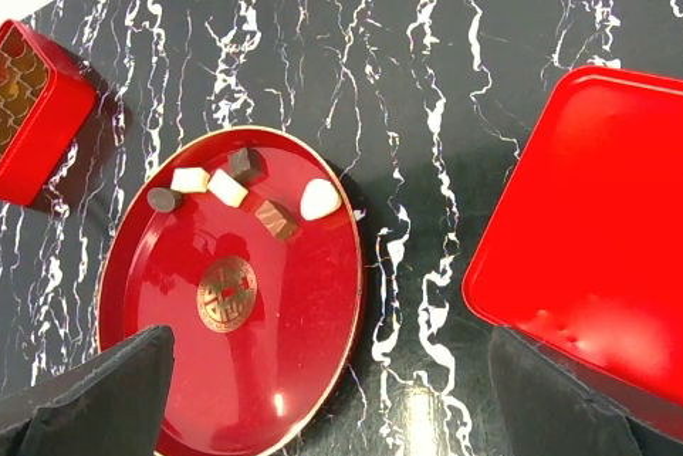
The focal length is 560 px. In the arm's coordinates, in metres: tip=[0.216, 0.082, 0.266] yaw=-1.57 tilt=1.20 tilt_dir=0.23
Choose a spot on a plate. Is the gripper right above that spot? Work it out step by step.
Plate: pixel (260, 391)
Spot straight below the gripper: (536, 384)
Offset right in the picture ≈ -0.222 m
Offset up in the picture ≈ 0.003 m
Picture right, in the arm's axes = (cos(yaw), sin(yaw)) = (cos(-1.57), sin(-1.57)) = (0.001, -1.000)
Picture up, in the arm's axes = (-sin(yaw), cos(yaw)) = (1.000, 0.001)
Move = offset right × picture right + offset up × picture up = -0.222 × (0.001, -1.000) + 0.003 × (1.000, 0.001) = (0.003, 0.222) m
Target = tip + move = (0.216, 0.082) + (0.003, 0.222) = (0.219, 0.304) m
Length of the move = √(0.003² + 0.222²) = 0.222 m
Lined up (within 0.02 m)? 0.222 ≥ 0.02, so no
